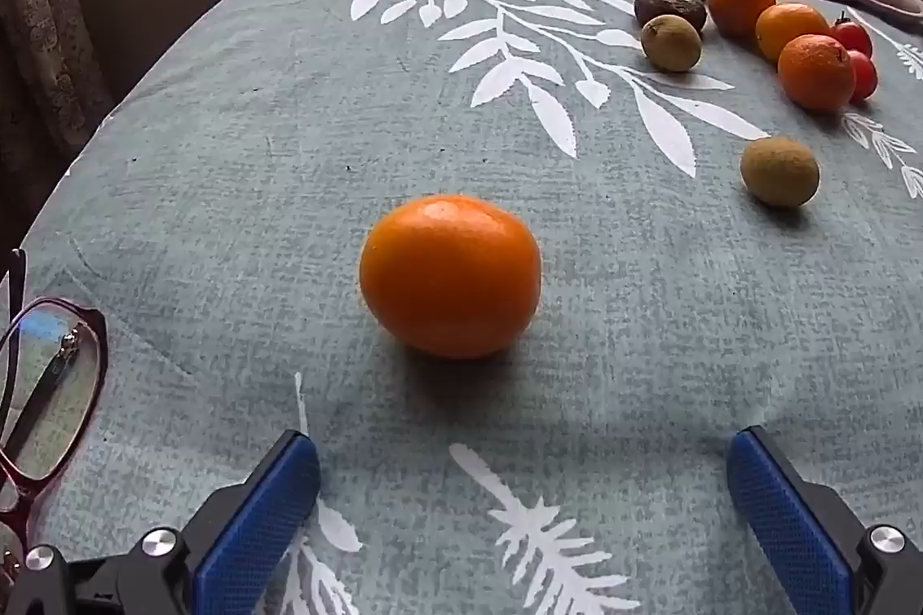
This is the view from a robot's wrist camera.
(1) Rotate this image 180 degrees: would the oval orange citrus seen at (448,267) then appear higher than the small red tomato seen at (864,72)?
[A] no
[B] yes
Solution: [B]
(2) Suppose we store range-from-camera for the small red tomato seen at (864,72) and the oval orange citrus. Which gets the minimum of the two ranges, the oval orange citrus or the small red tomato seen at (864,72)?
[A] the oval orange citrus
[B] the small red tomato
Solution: [A]
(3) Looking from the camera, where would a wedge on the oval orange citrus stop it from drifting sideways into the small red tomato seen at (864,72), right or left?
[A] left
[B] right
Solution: [B]
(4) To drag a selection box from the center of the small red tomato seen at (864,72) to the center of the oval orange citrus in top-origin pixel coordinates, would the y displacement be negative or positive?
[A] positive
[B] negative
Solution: [A]
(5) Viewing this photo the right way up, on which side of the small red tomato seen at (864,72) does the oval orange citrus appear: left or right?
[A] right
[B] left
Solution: [B]
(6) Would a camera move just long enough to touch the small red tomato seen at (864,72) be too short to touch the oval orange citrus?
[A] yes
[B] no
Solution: [B]
